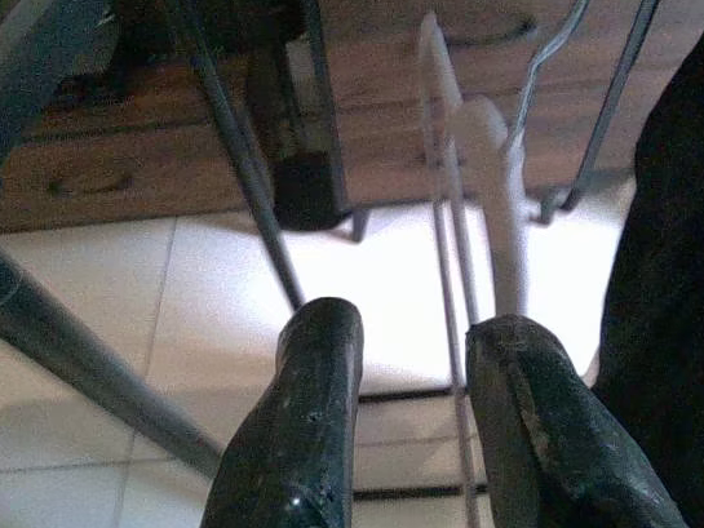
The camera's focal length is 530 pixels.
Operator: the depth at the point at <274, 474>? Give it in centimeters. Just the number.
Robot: 6.0
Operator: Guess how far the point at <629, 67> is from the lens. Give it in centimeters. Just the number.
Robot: 75.8
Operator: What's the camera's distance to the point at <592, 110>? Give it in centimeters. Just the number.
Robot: 82.6
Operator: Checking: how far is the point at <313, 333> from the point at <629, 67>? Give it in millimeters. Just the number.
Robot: 842
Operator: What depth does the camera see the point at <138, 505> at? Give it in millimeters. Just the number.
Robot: 824
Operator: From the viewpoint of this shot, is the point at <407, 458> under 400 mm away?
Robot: No
